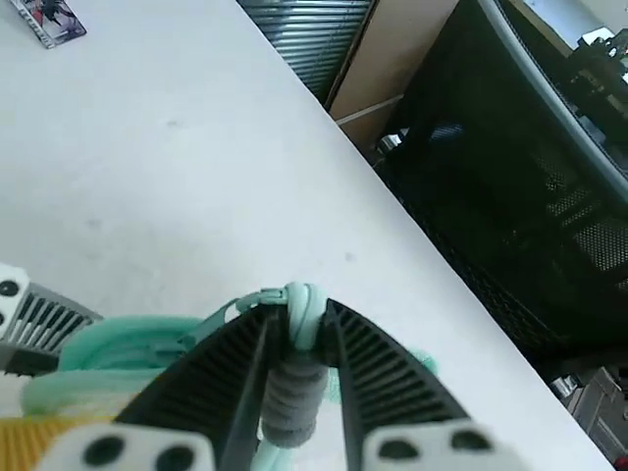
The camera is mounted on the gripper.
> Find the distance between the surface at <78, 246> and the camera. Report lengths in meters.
approx. 0.336 m
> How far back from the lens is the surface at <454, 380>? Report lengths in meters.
approx. 0.435 m
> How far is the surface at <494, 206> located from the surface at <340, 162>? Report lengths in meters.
approx. 0.230 m
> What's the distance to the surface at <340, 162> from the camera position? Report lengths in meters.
approx. 0.528 m
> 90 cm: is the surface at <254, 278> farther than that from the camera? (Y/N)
N
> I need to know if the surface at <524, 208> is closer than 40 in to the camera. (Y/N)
Y
